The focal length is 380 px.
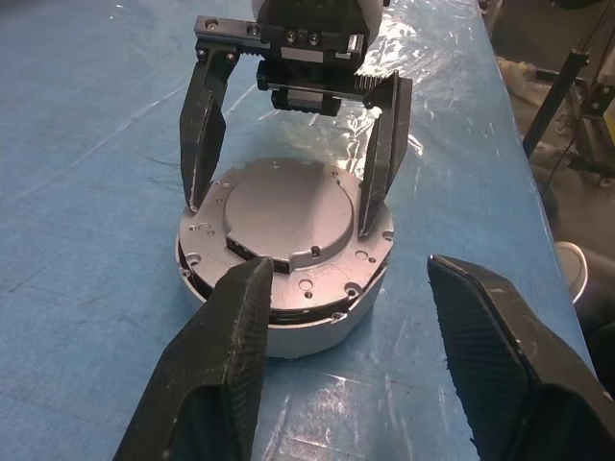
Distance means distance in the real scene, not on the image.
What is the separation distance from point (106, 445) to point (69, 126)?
233 mm

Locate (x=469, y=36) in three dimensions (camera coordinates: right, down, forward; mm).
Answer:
(210, -259, 488)

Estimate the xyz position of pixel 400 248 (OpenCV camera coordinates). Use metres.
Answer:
(0.050, 0.008, 0.207)

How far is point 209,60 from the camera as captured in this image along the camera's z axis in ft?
0.574

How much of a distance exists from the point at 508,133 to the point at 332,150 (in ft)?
0.502

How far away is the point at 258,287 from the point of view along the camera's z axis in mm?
88

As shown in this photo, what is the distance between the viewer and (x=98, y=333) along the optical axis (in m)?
0.162

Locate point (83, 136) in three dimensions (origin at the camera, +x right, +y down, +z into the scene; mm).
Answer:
(-160, -69, 265)

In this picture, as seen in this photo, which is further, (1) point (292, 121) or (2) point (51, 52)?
(2) point (51, 52)

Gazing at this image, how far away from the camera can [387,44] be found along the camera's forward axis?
440 millimetres

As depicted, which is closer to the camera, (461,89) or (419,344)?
(419,344)

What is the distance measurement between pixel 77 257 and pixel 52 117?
0.152 m

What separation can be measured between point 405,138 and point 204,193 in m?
0.093

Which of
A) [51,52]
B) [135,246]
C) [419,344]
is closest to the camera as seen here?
[419,344]

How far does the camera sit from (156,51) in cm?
37.8

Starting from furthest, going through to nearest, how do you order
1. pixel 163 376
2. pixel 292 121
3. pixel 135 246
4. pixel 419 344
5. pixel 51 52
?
1. pixel 51 52
2. pixel 292 121
3. pixel 135 246
4. pixel 419 344
5. pixel 163 376

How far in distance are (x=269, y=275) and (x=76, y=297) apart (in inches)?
4.78

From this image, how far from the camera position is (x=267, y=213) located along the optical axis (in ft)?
0.525

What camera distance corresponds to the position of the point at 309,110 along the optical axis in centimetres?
19.7

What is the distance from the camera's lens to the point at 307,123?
0.301 m

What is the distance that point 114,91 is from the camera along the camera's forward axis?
31.3 cm

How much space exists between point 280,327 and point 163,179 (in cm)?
14.6
